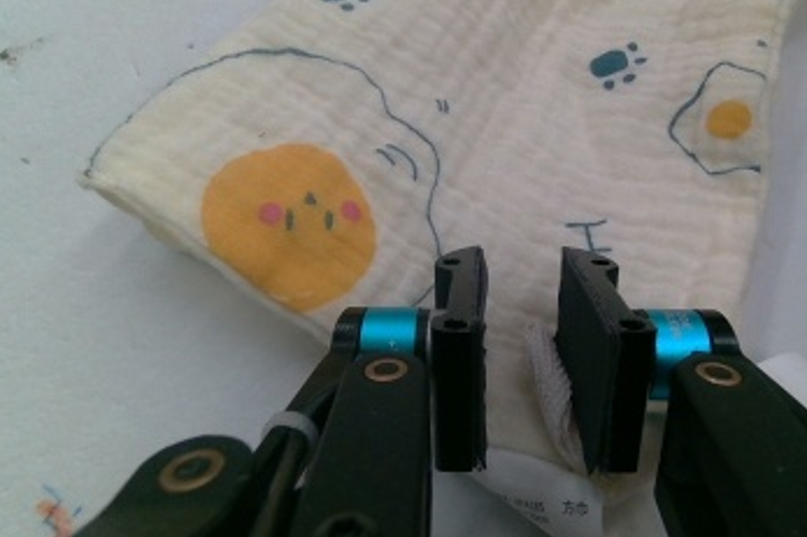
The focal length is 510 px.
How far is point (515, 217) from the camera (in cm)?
11.3
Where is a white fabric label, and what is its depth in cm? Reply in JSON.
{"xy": [552, 493], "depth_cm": 8.3}
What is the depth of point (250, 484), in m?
0.05
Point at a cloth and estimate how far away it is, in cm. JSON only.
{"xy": [405, 124], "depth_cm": 12.9}
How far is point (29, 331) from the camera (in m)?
0.11
